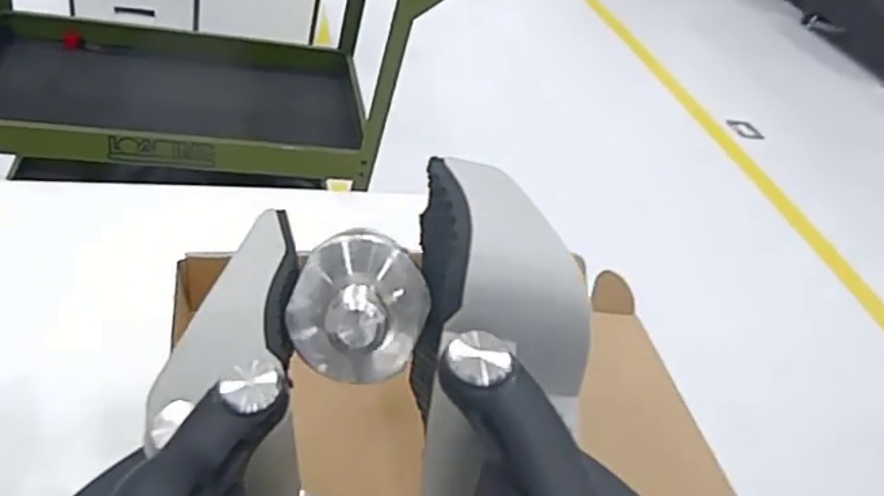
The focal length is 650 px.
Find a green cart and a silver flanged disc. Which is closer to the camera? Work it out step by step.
Green cart: pixel (95, 100), depth ≈ 105.3 cm
Silver flanged disc: pixel (377, 279), depth ≈ 11.1 cm
Compare the depths: 11.1 < 105.3
Answer: silver flanged disc
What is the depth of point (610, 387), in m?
0.576
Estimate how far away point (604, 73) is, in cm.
248.2
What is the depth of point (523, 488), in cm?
7.5
